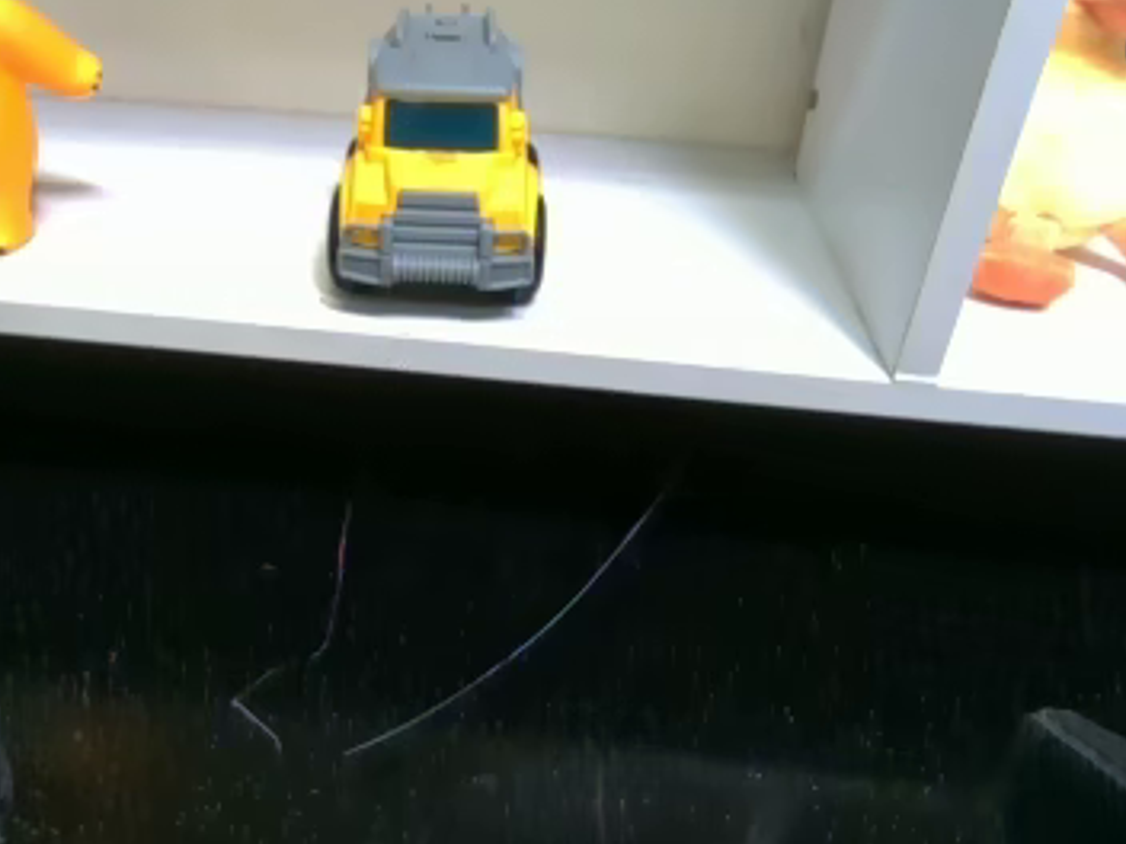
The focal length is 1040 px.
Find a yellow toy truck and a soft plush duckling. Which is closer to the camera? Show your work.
Yellow toy truck: pixel (436, 199), depth ~ 28.6 cm
Soft plush duckling: pixel (1082, 177), depth ~ 33.2 cm
Comparison: 28.6 < 33.2
Closer to the camera: yellow toy truck
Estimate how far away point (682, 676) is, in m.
0.320
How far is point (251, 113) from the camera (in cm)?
46.1
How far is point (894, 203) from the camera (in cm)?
30.6
